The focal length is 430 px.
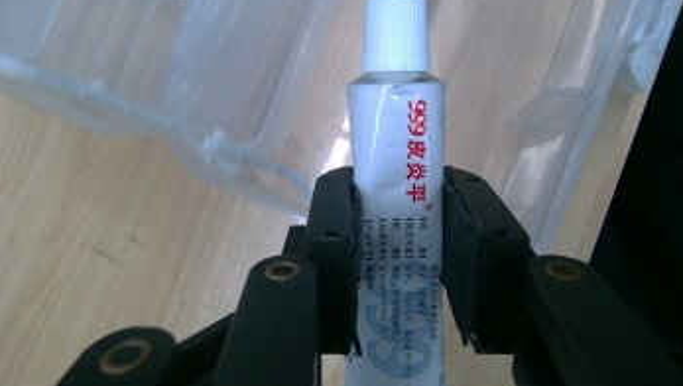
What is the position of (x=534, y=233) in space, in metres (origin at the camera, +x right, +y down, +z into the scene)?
(0.126, 0.026, 0.276)

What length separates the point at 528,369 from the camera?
74mm

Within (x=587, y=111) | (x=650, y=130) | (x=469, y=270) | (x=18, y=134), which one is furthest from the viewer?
(x=18, y=134)

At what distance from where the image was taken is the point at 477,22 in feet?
0.936

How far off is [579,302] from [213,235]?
0.897 ft

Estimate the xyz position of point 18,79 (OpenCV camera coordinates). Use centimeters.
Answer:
(-25.1, -8.8, 33.3)

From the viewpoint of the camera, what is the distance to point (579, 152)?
0.274 meters

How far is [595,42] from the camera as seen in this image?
0.274m

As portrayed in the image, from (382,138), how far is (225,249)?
0.774ft

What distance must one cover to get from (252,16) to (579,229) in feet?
0.882

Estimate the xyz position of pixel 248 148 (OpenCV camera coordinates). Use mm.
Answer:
(-66, -32, 306)

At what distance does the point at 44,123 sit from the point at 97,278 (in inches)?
4.97

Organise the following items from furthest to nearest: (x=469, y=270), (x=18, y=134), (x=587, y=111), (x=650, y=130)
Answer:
1. (x=18, y=134)
2. (x=650, y=130)
3. (x=587, y=111)
4. (x=469, y=270)

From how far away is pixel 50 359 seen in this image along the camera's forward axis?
0.322 metres

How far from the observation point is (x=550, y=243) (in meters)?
0.274

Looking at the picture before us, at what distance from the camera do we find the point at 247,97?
30.8 centimetres

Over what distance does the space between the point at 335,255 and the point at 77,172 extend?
1.032ft

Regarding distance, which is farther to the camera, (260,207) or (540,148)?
(260,207)

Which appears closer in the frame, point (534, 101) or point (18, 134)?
point (534, 101)

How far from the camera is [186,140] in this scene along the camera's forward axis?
31.3 cm

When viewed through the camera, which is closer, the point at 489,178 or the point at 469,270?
the point at 469,270

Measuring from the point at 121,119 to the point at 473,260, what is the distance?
1.023ft

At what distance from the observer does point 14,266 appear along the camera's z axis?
12.93 inches
